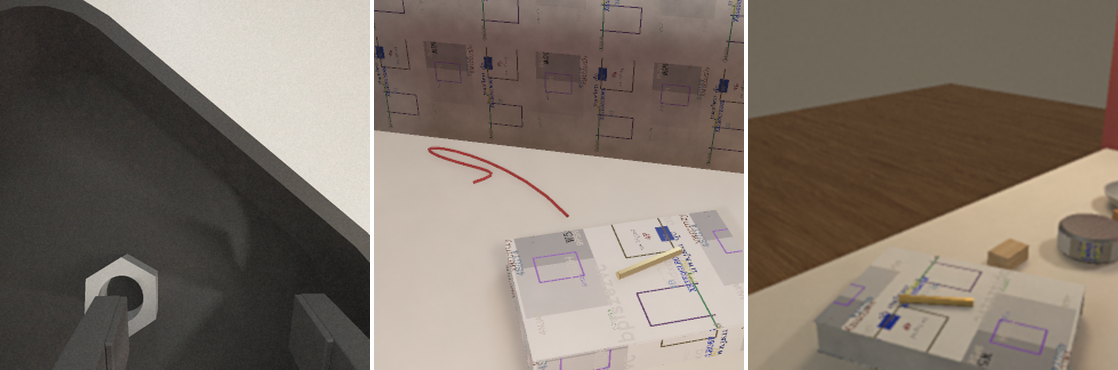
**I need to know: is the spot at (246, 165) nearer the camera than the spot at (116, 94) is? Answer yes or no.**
yes

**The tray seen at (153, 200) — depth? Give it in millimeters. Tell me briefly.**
Close to 116 millimeters.

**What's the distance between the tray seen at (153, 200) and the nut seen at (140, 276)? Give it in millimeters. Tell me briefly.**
Around 33 millimeters.

